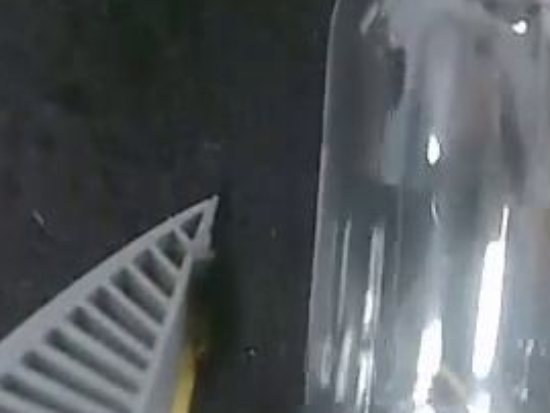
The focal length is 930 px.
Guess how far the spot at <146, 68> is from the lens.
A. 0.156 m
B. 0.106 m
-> A. 0.156 m
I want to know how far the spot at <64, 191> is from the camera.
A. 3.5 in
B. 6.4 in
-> B. 6.4 in
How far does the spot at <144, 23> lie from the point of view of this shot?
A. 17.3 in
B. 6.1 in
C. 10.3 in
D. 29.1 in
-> B. 6.1 in
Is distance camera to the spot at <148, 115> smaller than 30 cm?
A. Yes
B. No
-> A. Yes
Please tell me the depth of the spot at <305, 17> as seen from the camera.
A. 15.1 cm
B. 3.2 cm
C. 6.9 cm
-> A. 15.1 cm
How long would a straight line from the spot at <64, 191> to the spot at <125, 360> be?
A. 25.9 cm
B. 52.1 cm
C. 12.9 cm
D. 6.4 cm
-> D. 6.4 cm
